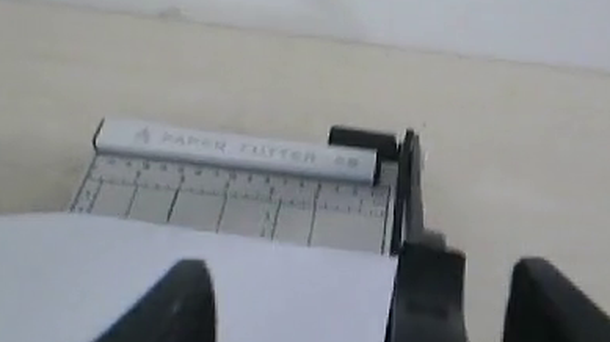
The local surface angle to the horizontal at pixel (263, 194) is 3°.
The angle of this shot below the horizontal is 52°.
